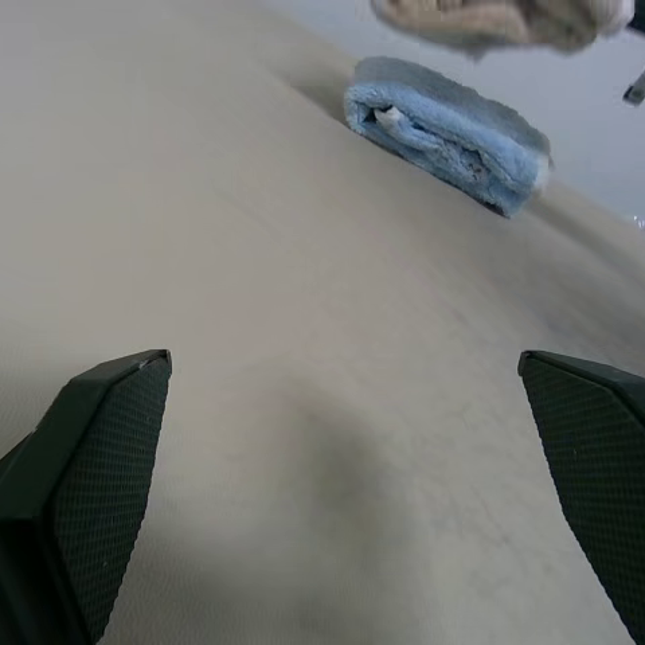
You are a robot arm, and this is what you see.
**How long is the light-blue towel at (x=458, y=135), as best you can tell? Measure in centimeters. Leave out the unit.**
15.5

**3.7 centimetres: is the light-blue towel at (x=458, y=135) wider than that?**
yes

